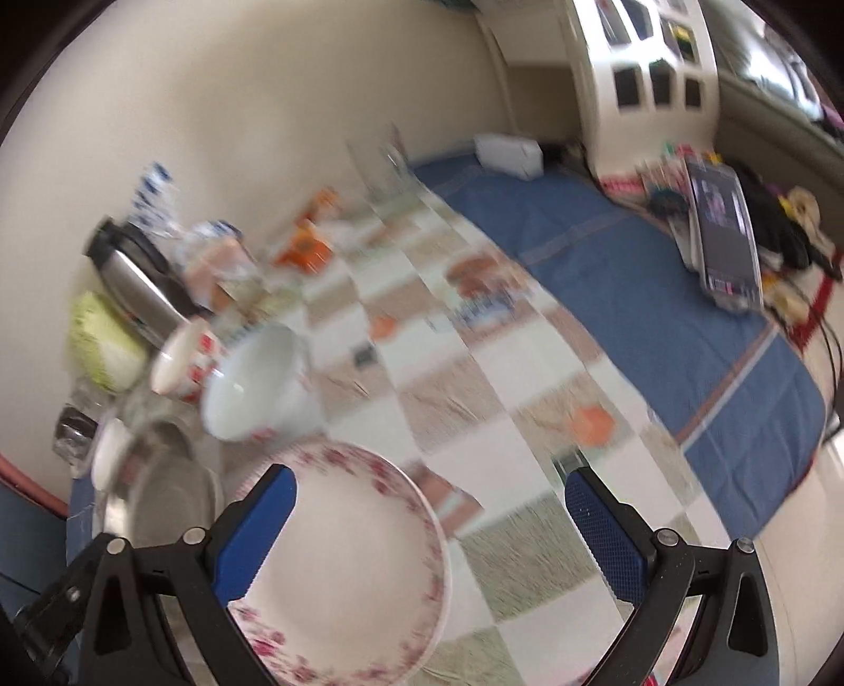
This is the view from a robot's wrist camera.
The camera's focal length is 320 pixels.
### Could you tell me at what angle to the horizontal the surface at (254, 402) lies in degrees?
Around 20°.

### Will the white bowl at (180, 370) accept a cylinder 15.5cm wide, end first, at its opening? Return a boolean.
False

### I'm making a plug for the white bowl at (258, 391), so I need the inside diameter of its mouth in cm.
Around 10.7cm.

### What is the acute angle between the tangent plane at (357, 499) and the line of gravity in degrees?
Around 82°.

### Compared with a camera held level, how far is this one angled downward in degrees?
Around 48°.

